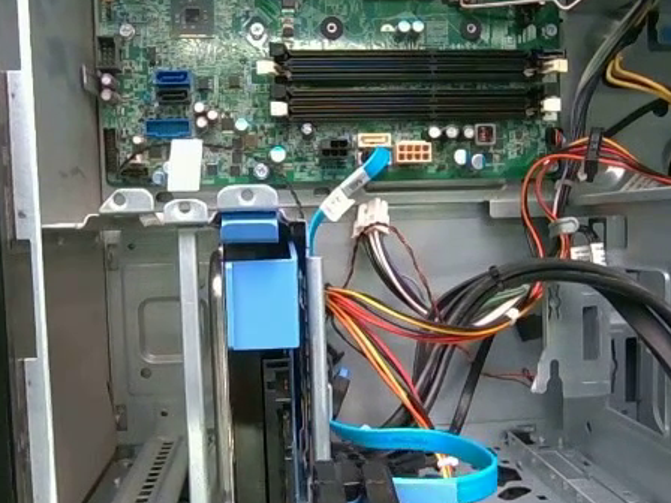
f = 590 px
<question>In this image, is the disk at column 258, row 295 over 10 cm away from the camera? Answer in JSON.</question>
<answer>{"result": true}</answer>
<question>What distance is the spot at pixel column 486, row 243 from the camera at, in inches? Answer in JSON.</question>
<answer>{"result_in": 13.2}</answer>
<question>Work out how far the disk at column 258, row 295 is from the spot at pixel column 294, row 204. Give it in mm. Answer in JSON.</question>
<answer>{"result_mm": 151}</answer>
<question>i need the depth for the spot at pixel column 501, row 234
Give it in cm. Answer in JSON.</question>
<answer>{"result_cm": 33.7}</answer>
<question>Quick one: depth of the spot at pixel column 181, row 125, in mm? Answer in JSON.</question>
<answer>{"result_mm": 300}</answer>
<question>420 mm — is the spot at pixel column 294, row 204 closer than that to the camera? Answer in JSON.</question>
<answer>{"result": true}</answer>
